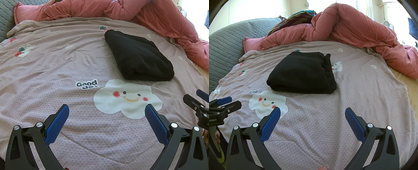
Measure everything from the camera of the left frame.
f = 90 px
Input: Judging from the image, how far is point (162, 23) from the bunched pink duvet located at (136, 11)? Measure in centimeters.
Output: About 19.7 centimeters apart.
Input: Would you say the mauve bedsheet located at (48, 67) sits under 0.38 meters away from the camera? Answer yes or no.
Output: Yes
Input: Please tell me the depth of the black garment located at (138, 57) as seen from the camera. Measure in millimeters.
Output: Around 202 millimeters.
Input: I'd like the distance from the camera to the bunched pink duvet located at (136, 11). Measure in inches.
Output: Looks like 17.9 inches.
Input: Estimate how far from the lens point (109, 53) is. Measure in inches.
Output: It's roughly 12.0 inches from the lens.
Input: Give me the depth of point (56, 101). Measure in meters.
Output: About 0.160 meters from the camera.
